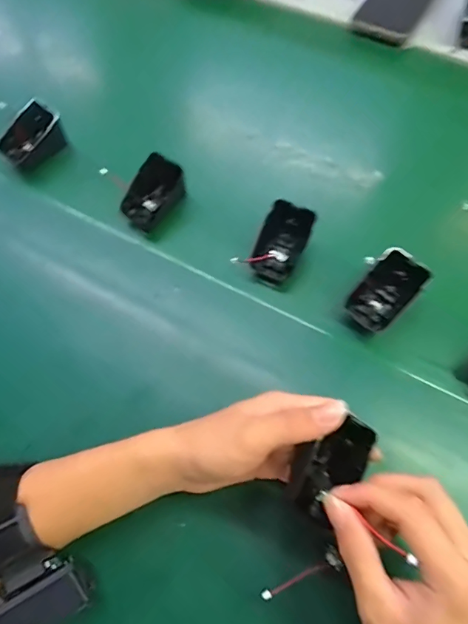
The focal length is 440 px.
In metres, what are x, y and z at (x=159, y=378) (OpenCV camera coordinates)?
(-0.065, 0.059, 0.383)

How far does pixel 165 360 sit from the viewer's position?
0.39 m

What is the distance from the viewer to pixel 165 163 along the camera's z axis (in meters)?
0.43

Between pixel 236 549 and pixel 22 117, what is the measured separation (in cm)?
46.9

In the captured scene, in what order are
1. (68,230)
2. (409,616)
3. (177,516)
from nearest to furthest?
(409,616), (177,516), (68,230)

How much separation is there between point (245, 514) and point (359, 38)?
0.60 metres

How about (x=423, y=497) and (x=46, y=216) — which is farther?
(x=46, y=216)

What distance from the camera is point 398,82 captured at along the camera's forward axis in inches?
24.66

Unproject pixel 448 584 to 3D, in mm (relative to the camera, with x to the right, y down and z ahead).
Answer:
(105, 134, 214)

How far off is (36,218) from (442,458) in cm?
44.7

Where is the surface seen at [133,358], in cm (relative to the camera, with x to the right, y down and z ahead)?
(-9.0, 4.2, 39.3)

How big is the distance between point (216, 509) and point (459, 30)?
1.979 feet

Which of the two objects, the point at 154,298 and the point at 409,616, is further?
the point at 154,298

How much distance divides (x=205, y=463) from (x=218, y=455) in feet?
0.04

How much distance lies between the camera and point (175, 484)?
11.83 inches

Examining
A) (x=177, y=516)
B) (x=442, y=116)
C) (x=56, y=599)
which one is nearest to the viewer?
(x=56, y=599)

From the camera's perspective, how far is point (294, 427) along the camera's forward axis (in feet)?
0.88

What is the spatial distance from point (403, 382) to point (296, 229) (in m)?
0.17

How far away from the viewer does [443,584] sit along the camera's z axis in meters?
0.21

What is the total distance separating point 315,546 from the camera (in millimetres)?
310

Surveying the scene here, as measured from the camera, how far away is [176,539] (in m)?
0.33

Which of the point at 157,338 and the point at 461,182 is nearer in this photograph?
the point at 157,338

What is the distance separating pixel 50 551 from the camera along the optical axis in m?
0.29
